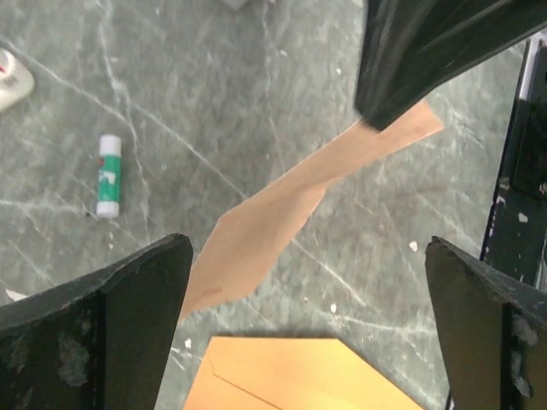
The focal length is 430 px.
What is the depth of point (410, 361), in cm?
42.4
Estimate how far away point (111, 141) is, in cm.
43.0
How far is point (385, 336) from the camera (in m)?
0.427
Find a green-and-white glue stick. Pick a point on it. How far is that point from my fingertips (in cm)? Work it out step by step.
Where the fingertips would meet: at (306, 243), depth ≈ 14.9 cm
Green-and-white glue stick: at (109, 140), depth ≈ 42.9 cm
Ahead = object depth − fingertip depth = 42.9 − 14.9 = 28.0 cm
Right of the fingertips ≈ -20.9 cm
Down from the fingertips ≈ -7.0 cm
Total distance = √(ahead² + right² + down²) = √(28.0² + (-20.9)² + (-7.0)²) = 35.6 cm
